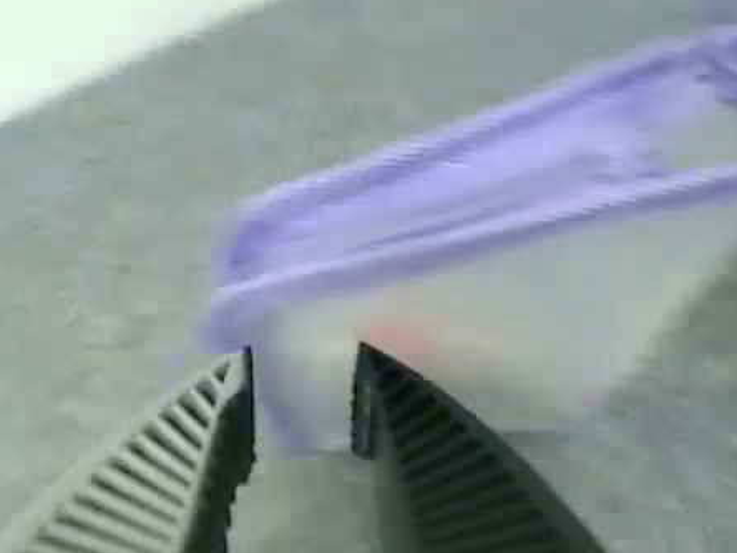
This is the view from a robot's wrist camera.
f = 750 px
Report the depth value at the spot at (274, 77). In m, please. Round it. Format: JSON
=> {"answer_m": 0.49}
Give the depth of the spot at (390, 132) relative to the camera. In m, please. Round it. Format: JSON
=> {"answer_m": 0.45}
So which is further, the spot at (93, 495) or the spot at (115, 357)? Format: JSON
=> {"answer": "spot at (115, 357)"}
Which one is closer to the lens, the spot at (125, 286) or the spot at (221, 85), in this image? Format: JSON
=> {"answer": "spot at (125, 286)"}
How far is the spot at (93, 495) located from the spot at (58, 198)? In m, please. Round it. Format: JSON
=> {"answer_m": 0.39}
Say how far the spot at (274, 77) is from the spot at (221, 85). In m, please. Round it. Format: JSON
=> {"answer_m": 0.04}
